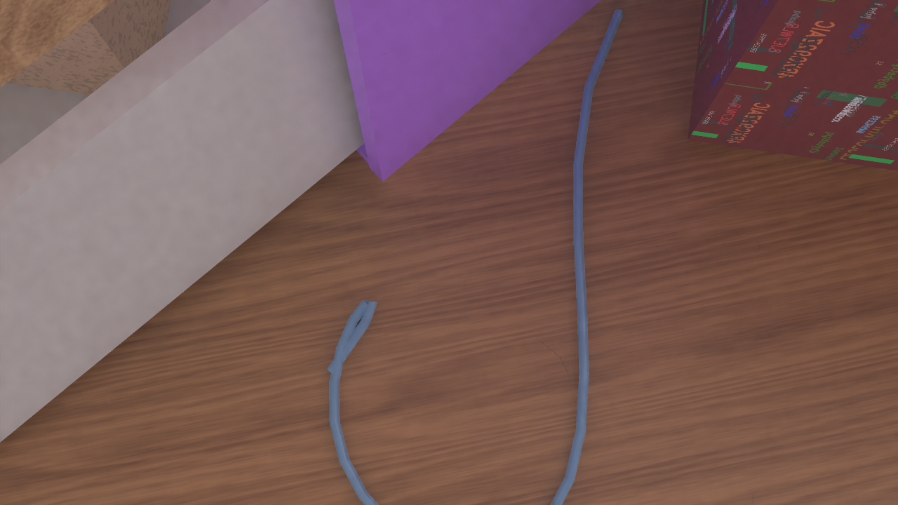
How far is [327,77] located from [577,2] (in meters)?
0.105

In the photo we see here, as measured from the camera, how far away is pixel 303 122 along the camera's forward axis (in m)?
0.311

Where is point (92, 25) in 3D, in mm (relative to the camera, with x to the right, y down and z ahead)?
(-97, -62, 306)

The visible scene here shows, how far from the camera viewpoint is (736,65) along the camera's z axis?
310 mm

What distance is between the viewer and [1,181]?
23.1cm

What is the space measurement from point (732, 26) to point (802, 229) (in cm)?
7.9

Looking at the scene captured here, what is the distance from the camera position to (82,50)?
326 mm

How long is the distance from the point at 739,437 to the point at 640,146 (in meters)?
0.098

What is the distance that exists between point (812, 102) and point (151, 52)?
19.0 centimetres

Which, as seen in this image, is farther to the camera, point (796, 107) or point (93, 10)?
point (796, 107)

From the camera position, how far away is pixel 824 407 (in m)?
0.352

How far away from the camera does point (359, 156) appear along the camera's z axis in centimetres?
37.0

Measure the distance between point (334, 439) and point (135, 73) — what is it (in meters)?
0.149

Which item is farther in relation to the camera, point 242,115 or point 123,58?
point 123,58

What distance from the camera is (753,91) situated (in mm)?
325

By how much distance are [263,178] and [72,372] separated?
8.4 cm

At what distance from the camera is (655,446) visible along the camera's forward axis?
0.349m

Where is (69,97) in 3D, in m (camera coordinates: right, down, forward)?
(-0.123, -0.050, 0.364)

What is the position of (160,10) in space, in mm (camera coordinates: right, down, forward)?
(-93, -77, 361)

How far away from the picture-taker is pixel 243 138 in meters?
0.290

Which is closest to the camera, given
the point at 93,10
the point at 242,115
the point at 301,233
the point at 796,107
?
the point at 93,10

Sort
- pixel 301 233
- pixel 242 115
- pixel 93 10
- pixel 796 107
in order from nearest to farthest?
1. pixel 93 10
2. pixel 242 115
3. pixel 796 107
4. pixel 301 233

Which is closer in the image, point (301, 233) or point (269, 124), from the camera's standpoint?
point (269, 124)
